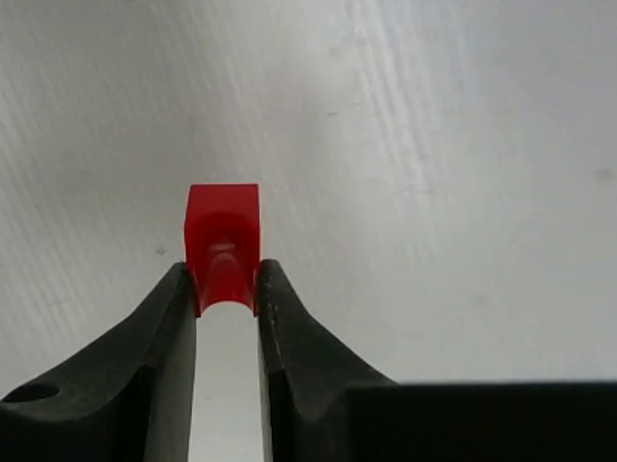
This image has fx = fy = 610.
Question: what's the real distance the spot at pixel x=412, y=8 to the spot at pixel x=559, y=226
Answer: 93mm

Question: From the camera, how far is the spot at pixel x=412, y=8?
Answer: 185mm

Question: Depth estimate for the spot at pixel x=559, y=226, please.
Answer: 221mm

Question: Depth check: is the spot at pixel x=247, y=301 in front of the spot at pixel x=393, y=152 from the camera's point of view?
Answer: yes

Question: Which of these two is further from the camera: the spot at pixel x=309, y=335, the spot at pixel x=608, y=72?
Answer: the spot at pixel x=608, y=72

